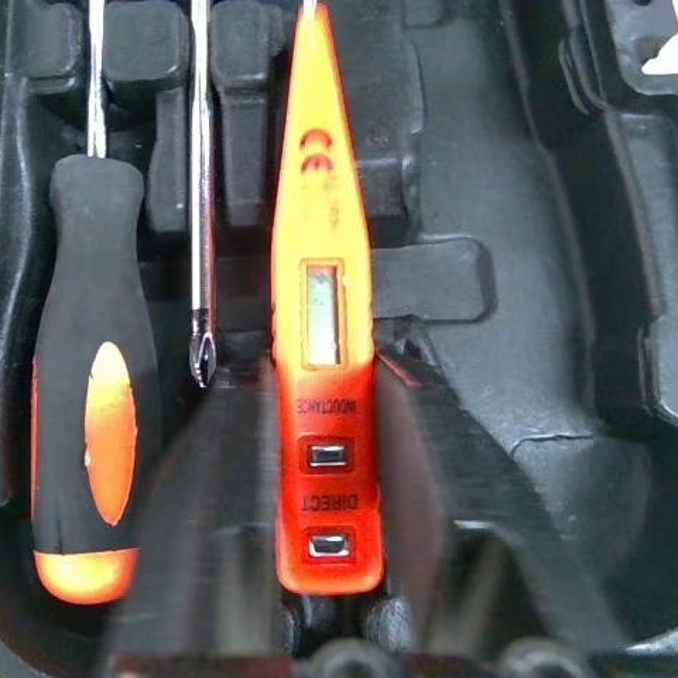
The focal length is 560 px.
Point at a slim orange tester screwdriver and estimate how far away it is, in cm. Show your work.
Pixel: (319, 281)
Endpoints: (273, 299), (370, 295)
Size in the image = √((370 - 273)² + (299 - 295)²) = 97 px
Real size ≈ 1.6 cm
Distance = focal length · real size / size in the image = 560 · 1.6 / 97 = 9.2 cm
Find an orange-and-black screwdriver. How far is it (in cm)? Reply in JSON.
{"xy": [93, 465], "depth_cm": 9.2}
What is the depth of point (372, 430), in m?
0.090
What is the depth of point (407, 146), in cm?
10.7
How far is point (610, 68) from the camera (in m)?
0.107
